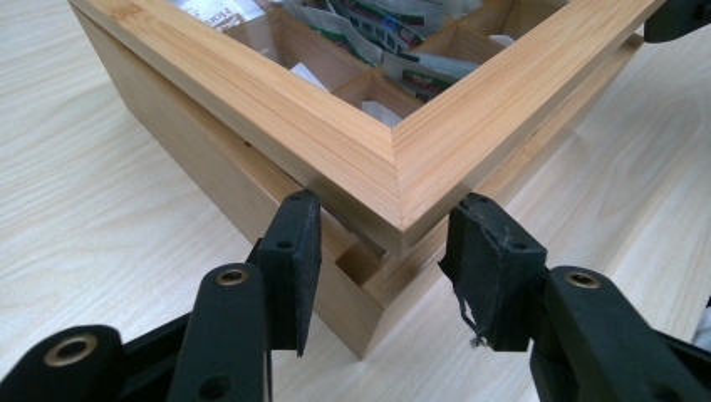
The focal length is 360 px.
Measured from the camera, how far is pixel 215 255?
0.630 ft

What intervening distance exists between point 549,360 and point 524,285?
0.014 meters

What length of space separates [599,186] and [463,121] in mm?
195

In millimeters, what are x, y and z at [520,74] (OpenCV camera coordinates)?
(52, -39, 112)

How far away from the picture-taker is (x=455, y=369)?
169 millimetres

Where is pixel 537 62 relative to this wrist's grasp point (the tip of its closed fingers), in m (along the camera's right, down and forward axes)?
(0.049, -0.052, 0.005)

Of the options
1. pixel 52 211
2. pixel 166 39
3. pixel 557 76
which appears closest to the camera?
pixel 557 76

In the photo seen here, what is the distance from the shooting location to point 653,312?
191 mm

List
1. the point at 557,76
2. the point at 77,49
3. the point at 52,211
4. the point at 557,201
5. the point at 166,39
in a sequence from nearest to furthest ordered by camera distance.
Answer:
1. the point at 557,76
2. the point at 166,39
3. the point at 52,211
4. the point at 557,201
5. the point at 77,49

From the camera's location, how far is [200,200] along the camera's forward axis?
0.211 m

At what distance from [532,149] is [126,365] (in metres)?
0.144

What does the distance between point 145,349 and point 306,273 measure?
3.1 centimetres

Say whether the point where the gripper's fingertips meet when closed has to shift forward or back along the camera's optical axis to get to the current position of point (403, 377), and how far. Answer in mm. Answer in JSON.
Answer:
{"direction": "forward", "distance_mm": 52}

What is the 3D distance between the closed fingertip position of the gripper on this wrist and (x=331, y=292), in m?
0.040

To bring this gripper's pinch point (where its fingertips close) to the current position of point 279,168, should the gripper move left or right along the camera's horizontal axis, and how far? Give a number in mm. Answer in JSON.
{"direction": "left", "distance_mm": 35}

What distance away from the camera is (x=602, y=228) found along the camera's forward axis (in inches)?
8.65

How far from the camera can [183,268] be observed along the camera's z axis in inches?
7.35

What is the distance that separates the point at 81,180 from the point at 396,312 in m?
0.203

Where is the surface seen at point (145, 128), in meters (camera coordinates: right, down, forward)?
(-0.139, -0.048, 0.241)

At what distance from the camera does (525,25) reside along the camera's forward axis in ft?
0.787

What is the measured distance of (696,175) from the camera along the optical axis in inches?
9.90

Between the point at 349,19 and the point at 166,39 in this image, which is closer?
the point at 166,39

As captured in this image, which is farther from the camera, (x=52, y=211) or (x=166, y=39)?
(x=52, y=211)

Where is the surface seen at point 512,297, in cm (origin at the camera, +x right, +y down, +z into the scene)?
(3.2, 2.0, 7.3)

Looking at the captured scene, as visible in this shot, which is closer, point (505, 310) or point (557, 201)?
point (505, 310)

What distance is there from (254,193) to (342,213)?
1.89 inches

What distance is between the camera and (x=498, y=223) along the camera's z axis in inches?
3.19
